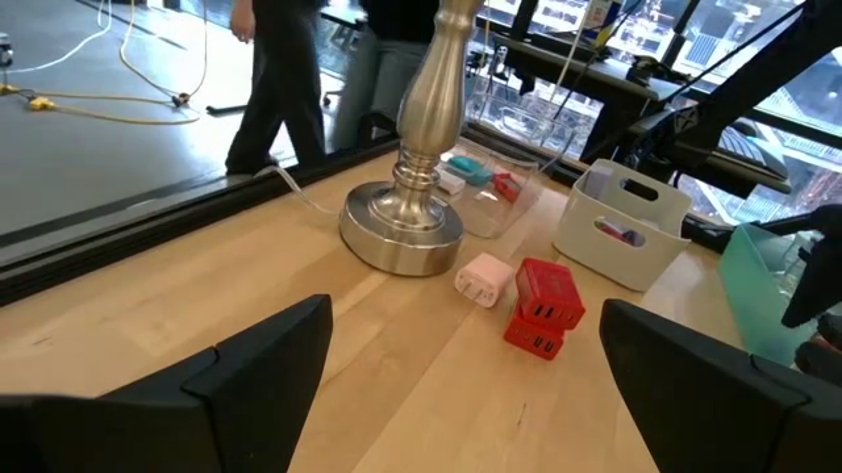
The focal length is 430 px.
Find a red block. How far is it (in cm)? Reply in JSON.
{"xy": [550, 302], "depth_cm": 34.1}
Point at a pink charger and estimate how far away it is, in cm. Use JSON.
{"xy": [487, 275], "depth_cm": 39.7}
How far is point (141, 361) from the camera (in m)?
0.265
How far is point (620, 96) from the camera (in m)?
1.032
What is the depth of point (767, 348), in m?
0.434
